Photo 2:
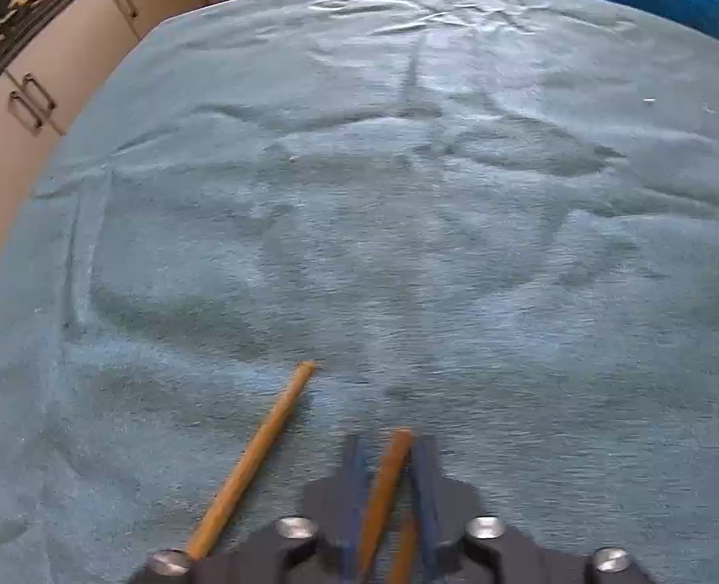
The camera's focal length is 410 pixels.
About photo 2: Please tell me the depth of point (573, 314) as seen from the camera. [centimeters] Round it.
13
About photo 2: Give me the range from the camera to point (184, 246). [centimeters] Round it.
18
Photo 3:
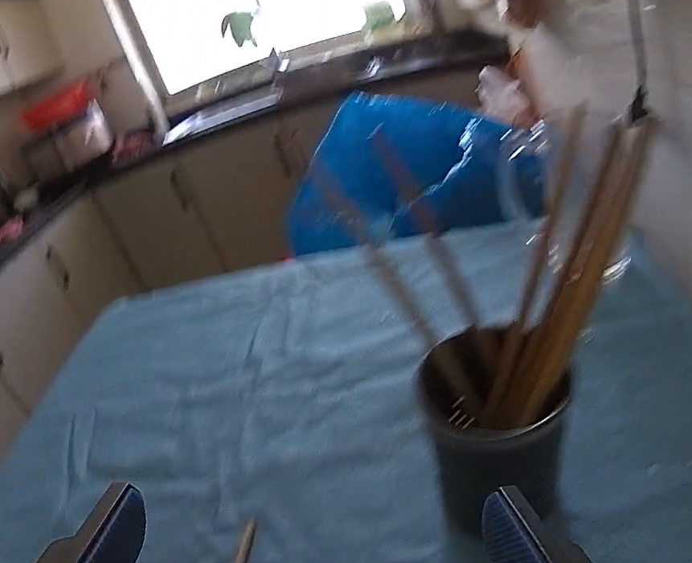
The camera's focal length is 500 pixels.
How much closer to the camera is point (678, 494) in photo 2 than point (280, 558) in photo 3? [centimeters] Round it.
18
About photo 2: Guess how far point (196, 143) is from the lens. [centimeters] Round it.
21
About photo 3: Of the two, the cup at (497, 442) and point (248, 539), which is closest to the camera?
cup at (497, 442)
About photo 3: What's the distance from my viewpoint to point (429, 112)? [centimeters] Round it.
78
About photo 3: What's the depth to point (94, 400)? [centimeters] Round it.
48
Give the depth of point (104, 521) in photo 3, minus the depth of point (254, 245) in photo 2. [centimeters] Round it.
-8
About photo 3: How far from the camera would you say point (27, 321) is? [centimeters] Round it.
117
